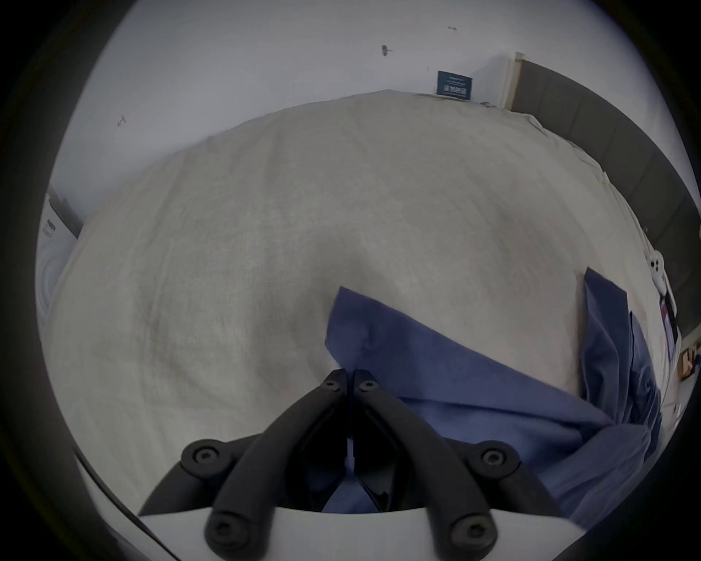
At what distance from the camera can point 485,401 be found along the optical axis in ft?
0.323

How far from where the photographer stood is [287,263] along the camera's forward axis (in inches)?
6.10

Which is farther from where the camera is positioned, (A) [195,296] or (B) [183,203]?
(B) [183,203]

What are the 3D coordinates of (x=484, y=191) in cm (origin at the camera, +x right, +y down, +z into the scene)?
(15.2, -10.2, 19.1)

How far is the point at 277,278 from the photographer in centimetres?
14.9

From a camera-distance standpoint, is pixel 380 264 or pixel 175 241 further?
pixel 175 241

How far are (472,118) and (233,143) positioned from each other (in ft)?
1.847

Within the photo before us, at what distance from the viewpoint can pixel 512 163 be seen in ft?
0.758

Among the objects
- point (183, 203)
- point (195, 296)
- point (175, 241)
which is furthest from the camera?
point (183, 203)

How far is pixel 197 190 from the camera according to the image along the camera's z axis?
0.770 feet

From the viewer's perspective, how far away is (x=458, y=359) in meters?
0.112

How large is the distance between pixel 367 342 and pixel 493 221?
0.169 meters

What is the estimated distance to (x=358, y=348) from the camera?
0.120m

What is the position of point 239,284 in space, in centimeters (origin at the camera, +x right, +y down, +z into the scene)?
(-8.8, 0.3, 14.8)

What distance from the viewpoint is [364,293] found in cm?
14.0

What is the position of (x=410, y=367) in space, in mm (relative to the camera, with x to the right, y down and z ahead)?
(36, 52, 114)

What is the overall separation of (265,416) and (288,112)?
2.183 feet

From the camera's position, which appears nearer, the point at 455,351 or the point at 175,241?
the point at 455,351

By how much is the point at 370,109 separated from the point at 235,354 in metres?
0.521

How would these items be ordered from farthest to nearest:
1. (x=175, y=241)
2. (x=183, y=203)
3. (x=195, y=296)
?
(x=183, y=203) → (x=175, y=241) → (x=195, y=296)

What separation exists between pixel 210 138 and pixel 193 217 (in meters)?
0.463

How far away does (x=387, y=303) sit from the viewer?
13.6 centimetres

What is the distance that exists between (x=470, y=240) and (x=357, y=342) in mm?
128
